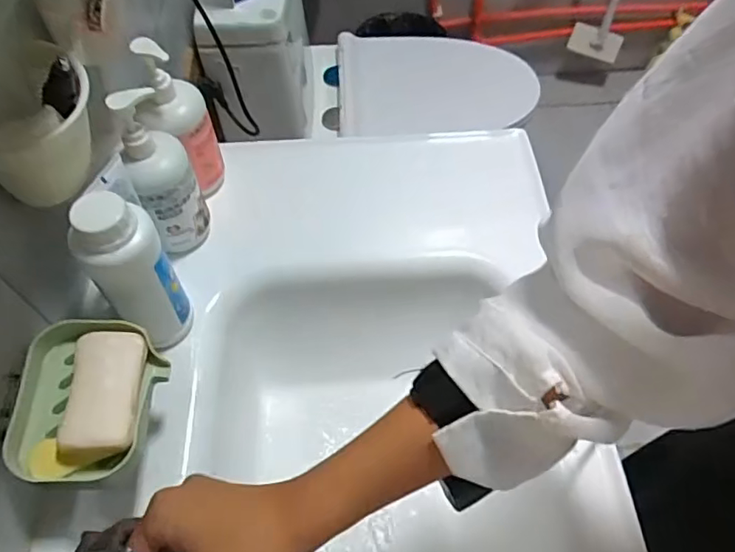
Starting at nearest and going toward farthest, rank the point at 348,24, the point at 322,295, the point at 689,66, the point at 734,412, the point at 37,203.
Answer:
1. the point at 689,66
2. the point at 734,412
3. the point at 37,203
4. the point at 322,295
5. the point at 348,24

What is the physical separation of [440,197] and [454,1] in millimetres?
1052

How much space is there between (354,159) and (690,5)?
1.575 metres

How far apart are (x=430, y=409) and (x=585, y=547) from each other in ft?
0.859

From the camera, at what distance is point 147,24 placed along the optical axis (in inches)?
35.23

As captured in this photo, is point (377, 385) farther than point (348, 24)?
No

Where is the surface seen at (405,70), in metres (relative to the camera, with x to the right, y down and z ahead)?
(0.087, -0.471, 1.311)

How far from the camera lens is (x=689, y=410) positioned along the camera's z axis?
28.6 cm

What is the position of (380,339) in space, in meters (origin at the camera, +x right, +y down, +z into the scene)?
(0.015, 0.072, 0.655)

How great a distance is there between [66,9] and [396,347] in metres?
0.455

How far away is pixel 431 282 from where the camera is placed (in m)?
0.639

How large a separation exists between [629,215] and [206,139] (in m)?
0.472

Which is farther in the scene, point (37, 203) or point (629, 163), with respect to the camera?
point (37, 203)

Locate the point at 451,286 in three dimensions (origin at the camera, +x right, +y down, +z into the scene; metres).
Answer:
(0.094, 0.012, 0.637)

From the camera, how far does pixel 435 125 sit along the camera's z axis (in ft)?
4.236

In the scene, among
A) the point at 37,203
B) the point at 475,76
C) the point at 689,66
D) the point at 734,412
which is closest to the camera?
the point at 689,66

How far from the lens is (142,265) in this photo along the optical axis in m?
0.472

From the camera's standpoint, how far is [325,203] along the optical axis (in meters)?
0.815

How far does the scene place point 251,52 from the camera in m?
0.992

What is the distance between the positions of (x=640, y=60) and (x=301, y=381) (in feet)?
5.775

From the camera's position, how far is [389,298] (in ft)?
2.117

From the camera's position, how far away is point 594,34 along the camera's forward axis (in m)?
1.749

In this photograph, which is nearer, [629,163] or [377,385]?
[629,163]
